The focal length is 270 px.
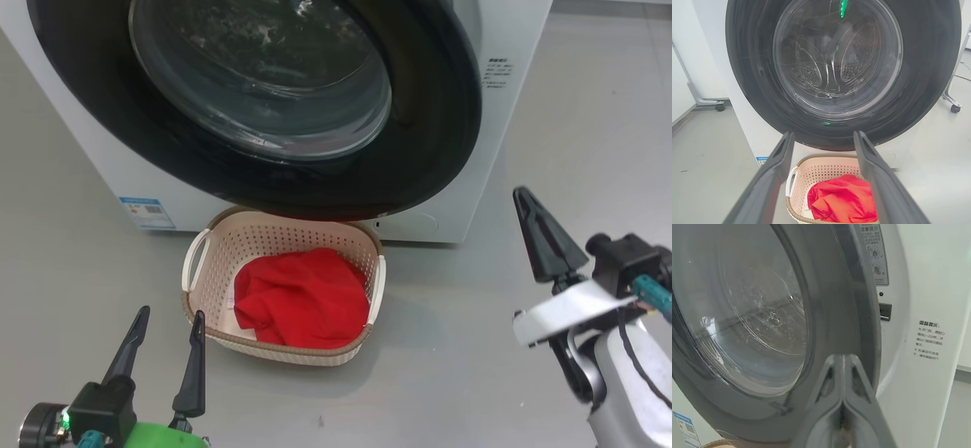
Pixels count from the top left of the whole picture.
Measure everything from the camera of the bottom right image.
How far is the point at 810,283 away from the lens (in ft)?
0.809

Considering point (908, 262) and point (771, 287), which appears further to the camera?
point (771, 287)

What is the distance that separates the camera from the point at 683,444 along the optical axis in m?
0.733

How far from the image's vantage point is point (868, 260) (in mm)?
207

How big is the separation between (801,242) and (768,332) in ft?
0.820

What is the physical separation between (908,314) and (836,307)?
4.38 inches

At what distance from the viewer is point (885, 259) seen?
1.005ft

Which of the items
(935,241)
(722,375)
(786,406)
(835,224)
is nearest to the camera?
(835,224)

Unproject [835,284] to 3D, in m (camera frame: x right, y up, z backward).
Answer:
(0.011, 0.043, -0.222)

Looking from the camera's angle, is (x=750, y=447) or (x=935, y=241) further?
(x=750, y=447)

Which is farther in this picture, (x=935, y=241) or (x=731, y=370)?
(x=731, y=370)

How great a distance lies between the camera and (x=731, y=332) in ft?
1.612

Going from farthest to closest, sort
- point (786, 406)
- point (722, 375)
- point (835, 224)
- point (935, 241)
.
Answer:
point (722, 375), point (786, 406), point (935, 241), point (835, 224)

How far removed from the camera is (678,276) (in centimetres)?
45.0

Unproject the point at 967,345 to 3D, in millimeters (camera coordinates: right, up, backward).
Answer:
(488, -29, -881)

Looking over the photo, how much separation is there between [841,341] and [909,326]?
10.6cm

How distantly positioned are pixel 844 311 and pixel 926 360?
0.143 meters

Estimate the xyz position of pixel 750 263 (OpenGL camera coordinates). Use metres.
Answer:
(-0.109, 0.111, -0.425)

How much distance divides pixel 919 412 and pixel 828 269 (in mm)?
227

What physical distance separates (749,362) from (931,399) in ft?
1.003

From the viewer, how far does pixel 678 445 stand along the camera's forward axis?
28.70 inches

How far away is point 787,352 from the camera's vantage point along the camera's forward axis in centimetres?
45.6

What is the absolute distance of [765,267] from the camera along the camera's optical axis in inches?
16.29
